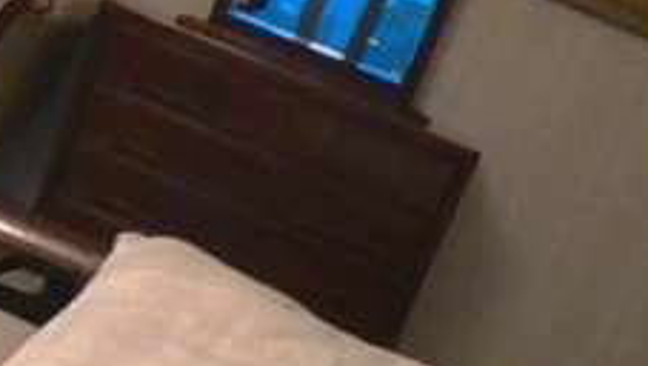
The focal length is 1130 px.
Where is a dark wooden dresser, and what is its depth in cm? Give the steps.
Position in the image: (215, 147)
Edge pixels: (78, 108), (437, 239)
Size in the image = sqrt((437 - 78)^2 + (239 - 108)^2) = 382 px
Actual size ≈ 109.8 cm
Depth = focal length * actual size / size in the image = 1130 * 109.8 / 382 = 324.8 cm
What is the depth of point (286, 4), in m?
3.567
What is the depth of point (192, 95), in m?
3.195
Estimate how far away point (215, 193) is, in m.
3.250
